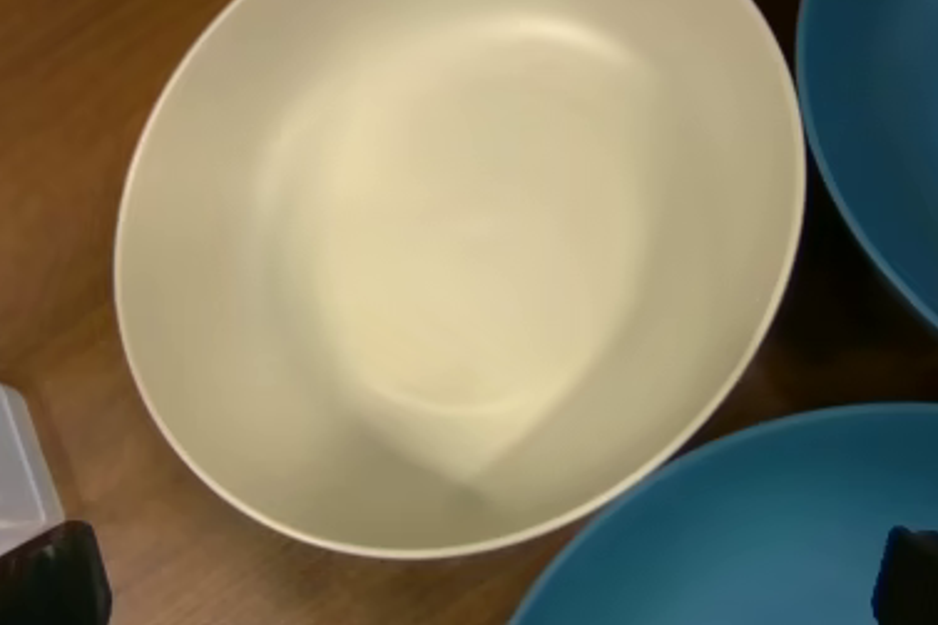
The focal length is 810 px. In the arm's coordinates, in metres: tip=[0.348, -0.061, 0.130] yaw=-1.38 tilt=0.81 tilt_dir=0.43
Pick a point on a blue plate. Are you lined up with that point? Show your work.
Blue plate: at (695, 616)
Spot straight below the gripper: (622, 564)
Error right in the picture: about 0.015 m
Error up in the picture: about -0.012 m
Picture right, in the arm's axes = (cos(yaw), sin(yaw)) = (cos(-1.38), sin(-1.38)) = (0.190, -0.982)
Picture up, in the arm's axes = (-sin(yaw), cos(yaw)) = (0.982, 0.190)
Move = error right * picture right + error up * picture up = 0.015 * (0.190, -0.982) + (-0.012) * (0.982, 0.190) = (-0.009, -0.017) m
Target = tip + move = (0.348, -0.061) + (-0.009, -0.017) = (0.339, -0.078) m
Distance to move = sqrt((-0.009)^2 + (-0.017)^2) = 0.019 m
Lined up (within 0.02 m)? 0.019 < 0.02, so yes
